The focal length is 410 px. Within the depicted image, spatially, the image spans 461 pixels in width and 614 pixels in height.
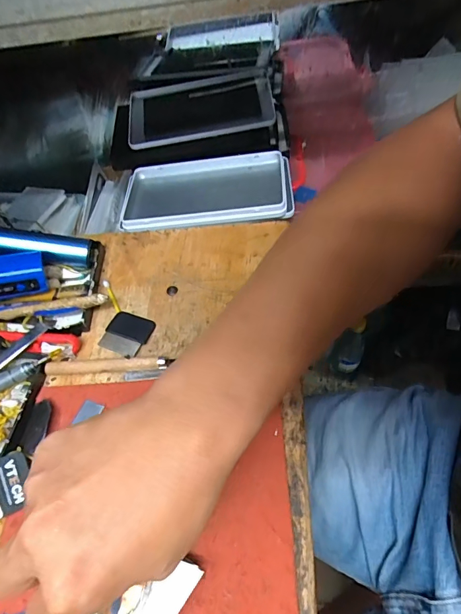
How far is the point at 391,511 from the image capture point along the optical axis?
1.367 feet

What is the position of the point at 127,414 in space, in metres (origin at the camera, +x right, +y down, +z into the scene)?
(-0.052, 0.054, 0.206)

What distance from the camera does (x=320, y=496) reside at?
0.447 m

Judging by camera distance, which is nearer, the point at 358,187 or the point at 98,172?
the point at 358,187

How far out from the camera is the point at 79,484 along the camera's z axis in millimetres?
183

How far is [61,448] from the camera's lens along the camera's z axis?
0.658ft

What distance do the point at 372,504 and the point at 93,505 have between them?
0.339 metres

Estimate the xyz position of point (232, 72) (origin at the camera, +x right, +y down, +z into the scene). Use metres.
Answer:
(0.003, -0.291, 0.509)

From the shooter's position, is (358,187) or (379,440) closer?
(358,187)

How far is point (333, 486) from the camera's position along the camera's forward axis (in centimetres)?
44.3

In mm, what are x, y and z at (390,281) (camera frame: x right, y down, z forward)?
(99, -16, 254)

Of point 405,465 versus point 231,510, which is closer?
point 231,510

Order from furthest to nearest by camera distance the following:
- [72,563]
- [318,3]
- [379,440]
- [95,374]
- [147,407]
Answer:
[379,440] → [95,374] → [318,3] → [147,407] → [72,563]

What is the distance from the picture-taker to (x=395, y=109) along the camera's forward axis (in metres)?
0.509

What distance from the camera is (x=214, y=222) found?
427mm

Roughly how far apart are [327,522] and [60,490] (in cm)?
35.4

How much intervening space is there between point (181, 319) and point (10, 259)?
6.47 inches

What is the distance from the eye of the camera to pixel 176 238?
1.390 ft

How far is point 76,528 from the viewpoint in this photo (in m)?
0.173

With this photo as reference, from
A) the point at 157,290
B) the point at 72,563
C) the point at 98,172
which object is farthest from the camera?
the point at 98,172

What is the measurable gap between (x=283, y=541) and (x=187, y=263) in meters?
0.251

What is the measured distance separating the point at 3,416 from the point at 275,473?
217 millimetres

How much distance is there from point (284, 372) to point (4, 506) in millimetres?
229
